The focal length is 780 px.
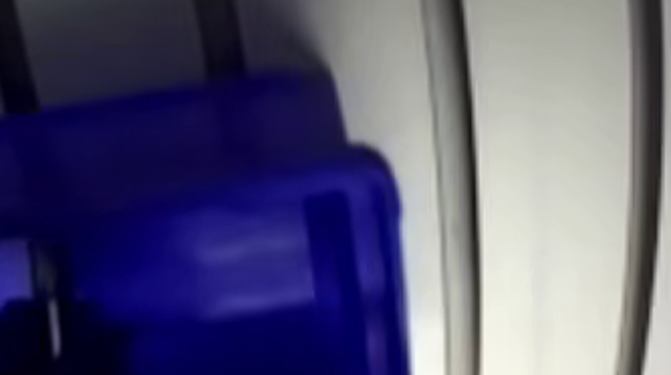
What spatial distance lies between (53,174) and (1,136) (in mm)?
44

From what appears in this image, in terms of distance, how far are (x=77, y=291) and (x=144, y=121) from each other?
0.06m

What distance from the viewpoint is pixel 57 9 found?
16.5cm

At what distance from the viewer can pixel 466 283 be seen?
0.652 ft

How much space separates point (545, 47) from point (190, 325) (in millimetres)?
111

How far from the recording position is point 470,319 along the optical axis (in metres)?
0.20

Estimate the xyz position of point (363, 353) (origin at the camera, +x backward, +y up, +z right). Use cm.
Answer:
(-12.1, -2.6, 0.5)

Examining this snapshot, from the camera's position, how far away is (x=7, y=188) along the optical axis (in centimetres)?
11.7

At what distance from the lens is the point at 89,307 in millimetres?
166

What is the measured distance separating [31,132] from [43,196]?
0.05 m

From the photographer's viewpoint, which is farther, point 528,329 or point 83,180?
point 528,329

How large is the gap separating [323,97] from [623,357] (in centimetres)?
12.5

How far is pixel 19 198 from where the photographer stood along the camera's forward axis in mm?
111

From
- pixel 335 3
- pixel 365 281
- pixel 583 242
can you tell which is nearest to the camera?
pixel 365 281

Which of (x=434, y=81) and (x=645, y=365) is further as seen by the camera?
(x=645, y=365)

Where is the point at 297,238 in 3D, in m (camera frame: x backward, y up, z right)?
(-0.186, -0.012, -0.009)

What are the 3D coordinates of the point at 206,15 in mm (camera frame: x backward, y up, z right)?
(-172, 39, -28)

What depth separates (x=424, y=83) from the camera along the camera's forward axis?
0.576ft

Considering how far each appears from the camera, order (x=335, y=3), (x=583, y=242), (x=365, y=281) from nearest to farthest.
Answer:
(x=365, y=281) < (x=335, y=3) < (x=583, y=242)

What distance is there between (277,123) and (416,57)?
2.11 inches

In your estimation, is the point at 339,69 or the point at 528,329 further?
the point at 528,329

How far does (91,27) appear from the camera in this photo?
0.548 ft

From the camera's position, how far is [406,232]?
188 millimetres
